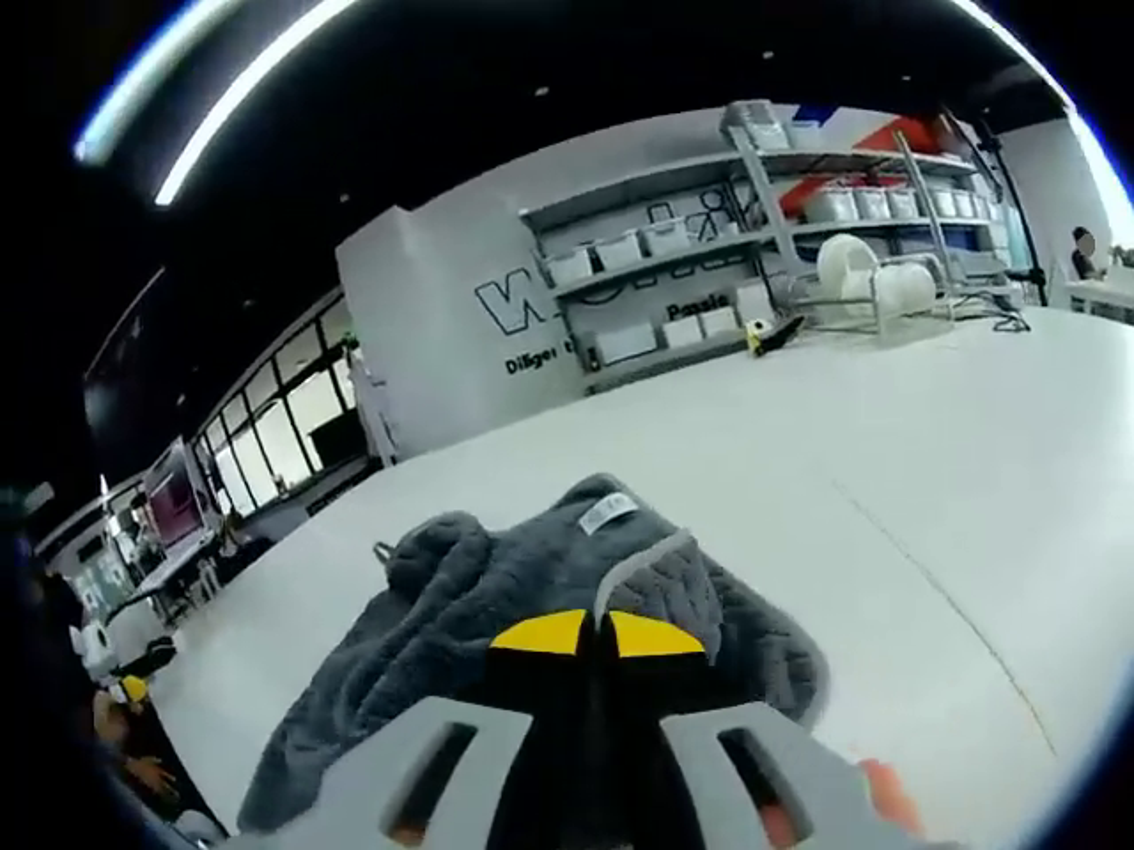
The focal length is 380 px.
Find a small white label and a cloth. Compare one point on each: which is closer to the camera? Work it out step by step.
Small white label: pixel (615, 505), depth ≈ 32.8 cm
Cloth: pixel (466, 583), depth ≈ 25.7 cm
Compare the depths: 25.7 < 32.8
Closer: cloth
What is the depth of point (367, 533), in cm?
58.4
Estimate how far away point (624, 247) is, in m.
2.104
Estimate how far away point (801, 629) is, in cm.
14.2
